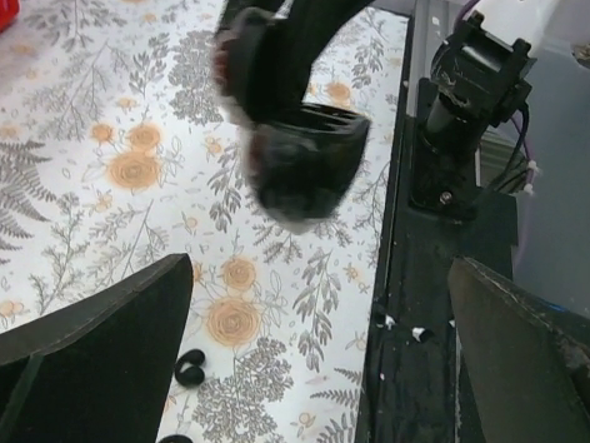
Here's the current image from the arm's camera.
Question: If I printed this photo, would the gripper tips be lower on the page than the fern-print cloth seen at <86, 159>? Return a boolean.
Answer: True.

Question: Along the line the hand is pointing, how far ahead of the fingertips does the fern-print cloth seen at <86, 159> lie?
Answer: The fingertips would come level with the fern-print cloth seen at <86, 159> after a forward move of 9.2 in.

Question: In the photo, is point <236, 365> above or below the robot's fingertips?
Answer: In the photo, point <236, 365> is below the robot's fingertips.

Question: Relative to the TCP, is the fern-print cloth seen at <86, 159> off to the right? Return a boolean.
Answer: false

